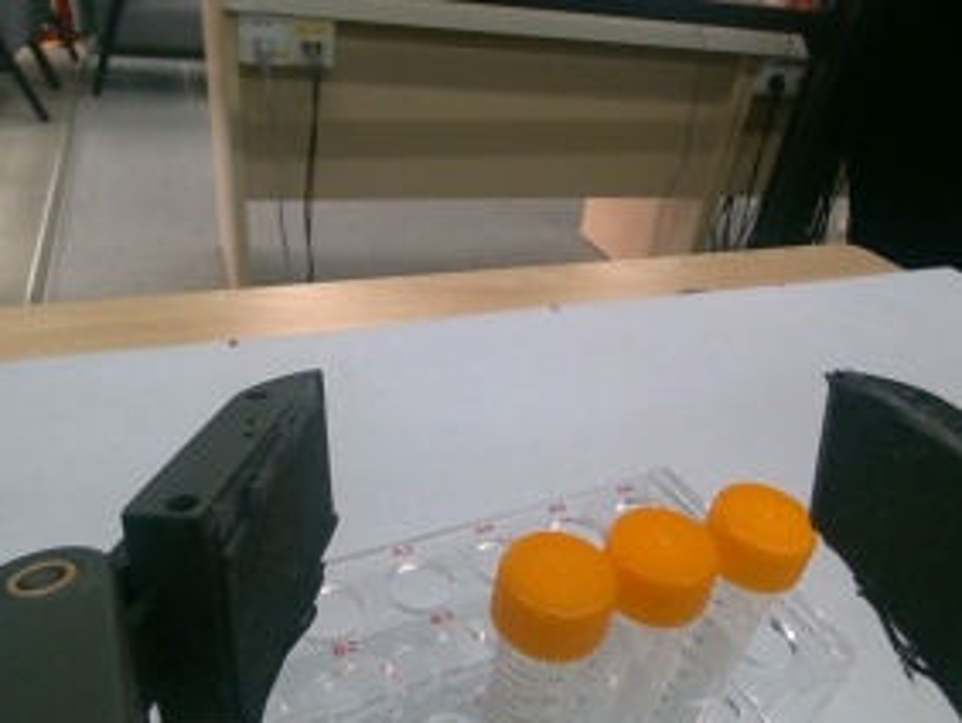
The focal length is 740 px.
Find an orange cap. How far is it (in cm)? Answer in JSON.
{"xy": [554, 588], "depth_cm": 12.3}
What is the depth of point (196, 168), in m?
2.662
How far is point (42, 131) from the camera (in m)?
2.811
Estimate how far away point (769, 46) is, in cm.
158.2
